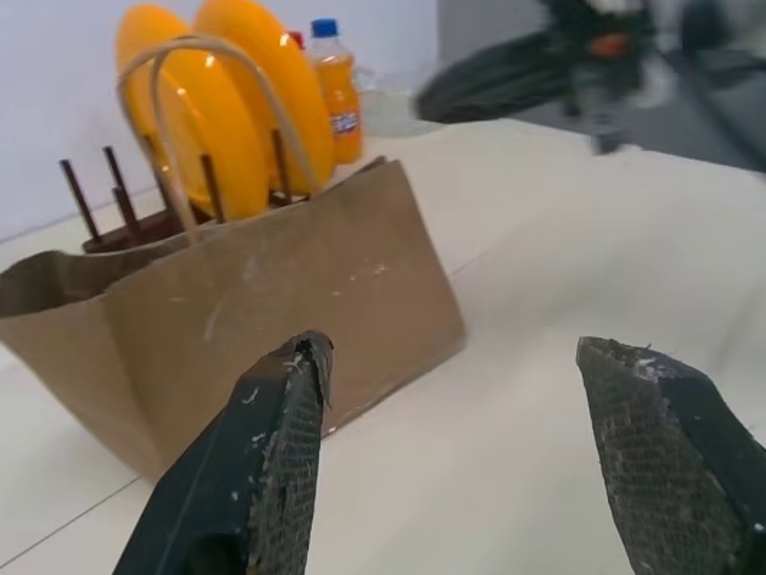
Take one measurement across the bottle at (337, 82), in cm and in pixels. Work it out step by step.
Physical size ≈ 16.0 cm
Opposite edges: (321, 18), (358, 159)
Apparent size = √((358 - 321)² + (159 - 18)²) = 146 px
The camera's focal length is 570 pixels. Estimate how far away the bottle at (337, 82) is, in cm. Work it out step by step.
Depth = focal length · physical size / apparent size = 570 · 16.0 / 146 = 62.5 cm
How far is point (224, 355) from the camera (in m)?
0.285
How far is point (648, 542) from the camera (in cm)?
7.6
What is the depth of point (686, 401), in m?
0.072
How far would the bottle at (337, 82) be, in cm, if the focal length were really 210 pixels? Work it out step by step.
Depth = focal length · physical size / apparent size = 210 · 16.0 / 146 = 23.0 cm
